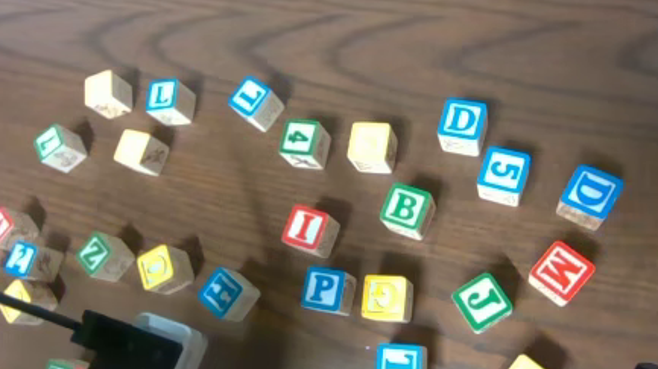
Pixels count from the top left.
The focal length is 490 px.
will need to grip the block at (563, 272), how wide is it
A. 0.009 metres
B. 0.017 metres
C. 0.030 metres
C
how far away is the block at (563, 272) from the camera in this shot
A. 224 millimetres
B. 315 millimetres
B
